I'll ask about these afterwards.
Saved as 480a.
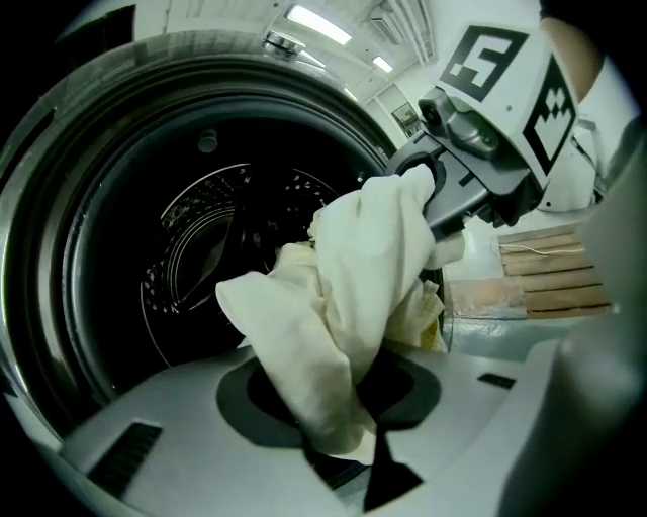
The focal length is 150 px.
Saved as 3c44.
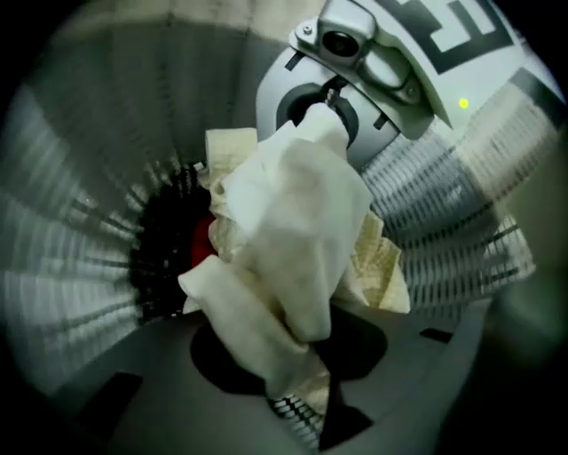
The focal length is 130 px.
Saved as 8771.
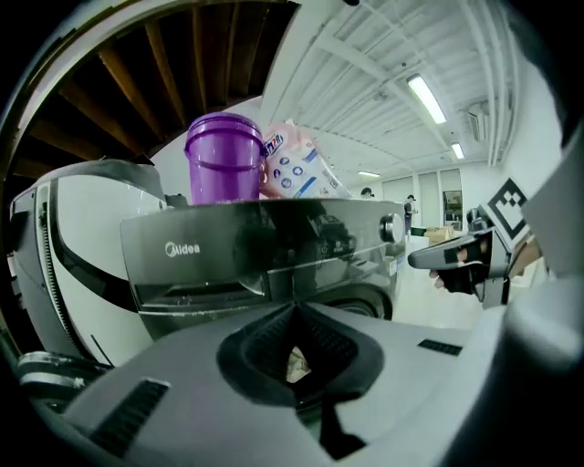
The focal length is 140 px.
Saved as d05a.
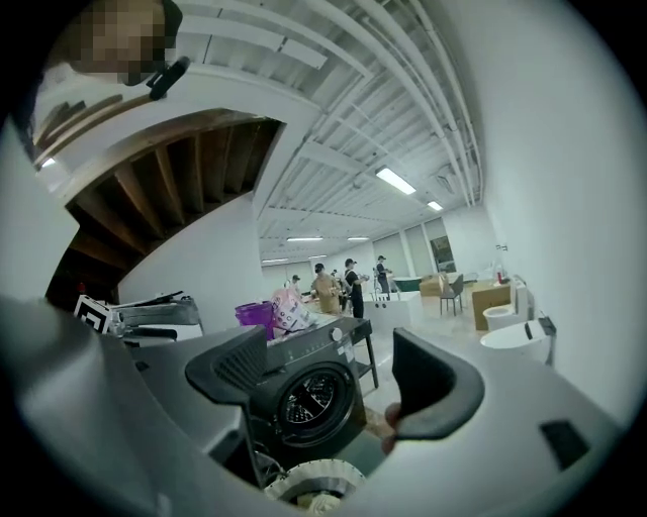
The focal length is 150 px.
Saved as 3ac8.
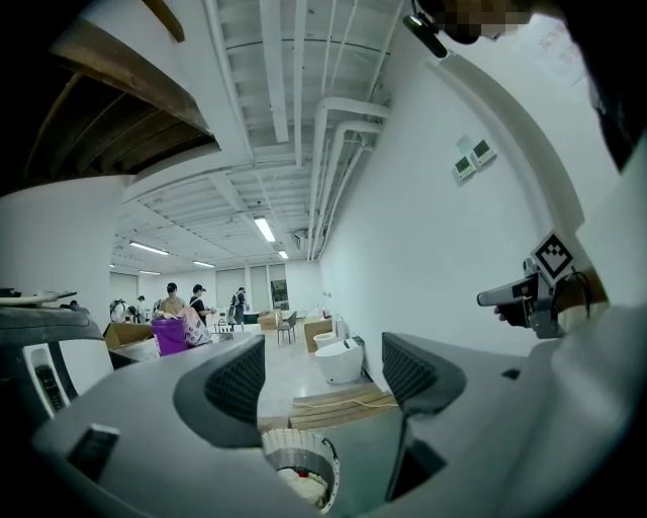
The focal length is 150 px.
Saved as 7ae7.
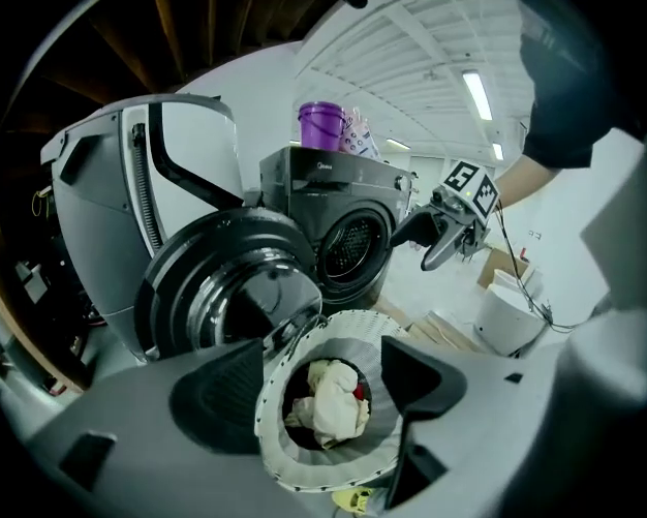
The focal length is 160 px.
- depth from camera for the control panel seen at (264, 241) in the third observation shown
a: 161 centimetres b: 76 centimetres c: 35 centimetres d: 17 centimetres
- d
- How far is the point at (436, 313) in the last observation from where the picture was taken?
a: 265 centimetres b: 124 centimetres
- b
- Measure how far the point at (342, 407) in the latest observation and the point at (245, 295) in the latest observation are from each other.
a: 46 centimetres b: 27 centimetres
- a
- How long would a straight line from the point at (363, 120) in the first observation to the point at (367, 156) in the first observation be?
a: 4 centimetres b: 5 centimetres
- b
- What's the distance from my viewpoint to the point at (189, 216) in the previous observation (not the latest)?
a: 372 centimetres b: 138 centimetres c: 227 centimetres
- c
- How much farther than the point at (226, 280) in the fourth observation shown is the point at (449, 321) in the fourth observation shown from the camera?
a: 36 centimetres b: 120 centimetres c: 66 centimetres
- c
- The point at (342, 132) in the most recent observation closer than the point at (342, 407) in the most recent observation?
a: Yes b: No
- b
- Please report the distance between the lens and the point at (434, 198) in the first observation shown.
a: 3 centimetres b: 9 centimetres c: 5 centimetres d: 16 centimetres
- b
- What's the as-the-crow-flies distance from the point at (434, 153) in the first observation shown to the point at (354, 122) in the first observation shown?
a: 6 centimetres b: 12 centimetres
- b
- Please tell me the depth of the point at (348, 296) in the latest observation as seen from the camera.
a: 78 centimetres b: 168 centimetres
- a
